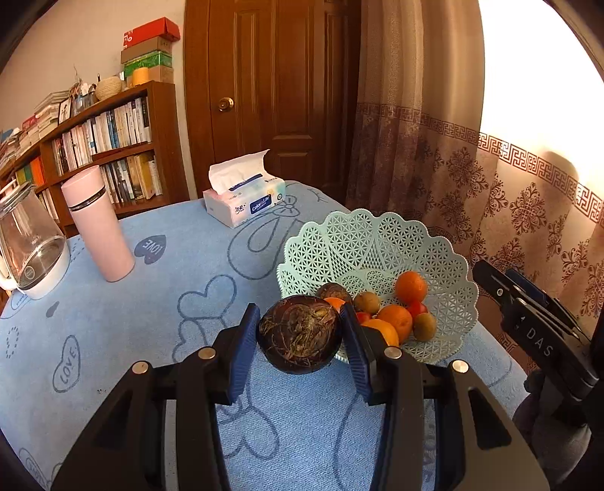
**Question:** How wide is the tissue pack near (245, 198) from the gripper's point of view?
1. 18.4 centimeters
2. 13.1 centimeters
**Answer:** 2

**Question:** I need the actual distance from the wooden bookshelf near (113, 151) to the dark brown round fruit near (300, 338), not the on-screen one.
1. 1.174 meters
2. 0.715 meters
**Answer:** 1

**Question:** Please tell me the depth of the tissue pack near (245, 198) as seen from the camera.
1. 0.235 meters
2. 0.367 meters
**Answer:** 2

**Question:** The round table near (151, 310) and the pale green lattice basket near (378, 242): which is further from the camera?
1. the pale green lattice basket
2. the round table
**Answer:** 1

